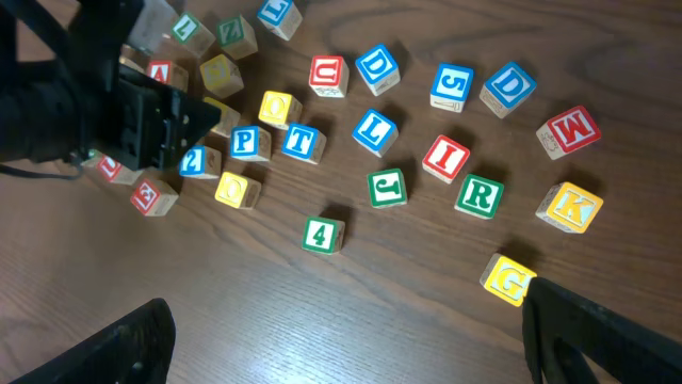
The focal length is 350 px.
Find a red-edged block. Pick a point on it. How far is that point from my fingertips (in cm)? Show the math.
Where the fingertips would meet: pixel (336, 317), depth ≈ 9.5 cm
Red-edged block: pixel (445, 158), depth ≈ 29.2 cm
Forward = object depth − fingertip depth = 29.2 − 9.5 = 19.7 cm
Right of the fingertips ≈ 9.2 cm
Down from the fingertips ≈ -6.2 cm
Straight-line distance = √(forward² + right² + down²) = √(19.7² + 9.2² + (-6.2)²) = 22.6 cm
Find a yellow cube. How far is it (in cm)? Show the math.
Pixel: (569, 207)
Edges: (559, 227), (580, 187)
Size in pixels = √((580 − 559)² + (227 − 187)²) = 45 px
Physical size ≈ 3.4 cm
Depth = focal length × physical size ÷ size in pixels = 350 × 3.4 ÷ 45 = 26.4 cm
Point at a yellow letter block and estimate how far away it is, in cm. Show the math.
Pixel: (505, 278)
Edges: (498, 295), (516, 263)
Size in pixels = √((516 − 498)² + (295 − 263)²) = 37 px
Physical size ≈ 2.9 cm
Depth = focal length × physical size ÷ size in pixels = 350 × 2.9 ÷ 37 = 27.4 cm
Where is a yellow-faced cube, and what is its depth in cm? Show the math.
Pixel: (280, 107)
Edges: (262, 104), (298, 116)
Size in pixels = √((298 − 262)² + (116 − 104)²) = 38 px
Physical size ≈ 3.8 cm
Depth = focal length × physical size ÷ size in pixels = 350 × 3.8 ÷ 38 = 35.0 cm
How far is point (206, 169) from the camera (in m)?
0.356
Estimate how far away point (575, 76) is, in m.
0.300
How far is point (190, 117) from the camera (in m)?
0.309
